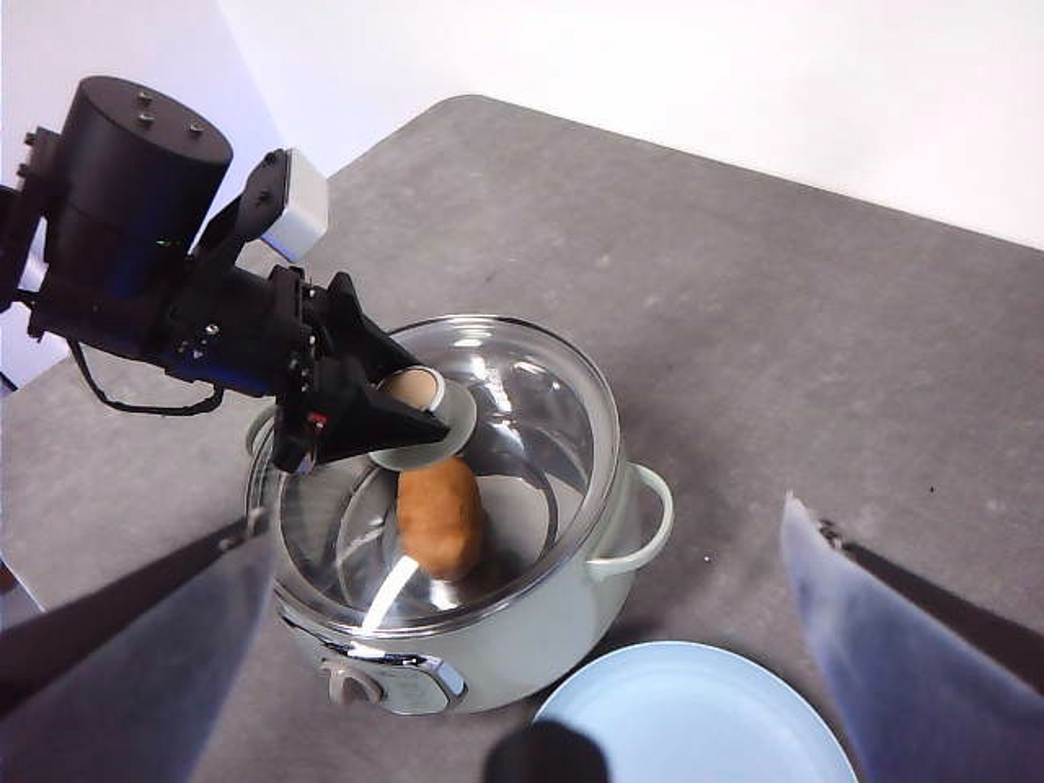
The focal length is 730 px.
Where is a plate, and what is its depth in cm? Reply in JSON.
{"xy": [694, 718], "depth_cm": 45.5}
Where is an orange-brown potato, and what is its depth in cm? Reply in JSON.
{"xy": [442, 514], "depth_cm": 46.5}
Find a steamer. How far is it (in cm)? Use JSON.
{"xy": [539, 627], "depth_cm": 41.9}
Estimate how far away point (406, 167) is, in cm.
94.2
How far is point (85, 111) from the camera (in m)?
0.28
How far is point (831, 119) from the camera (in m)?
0.72
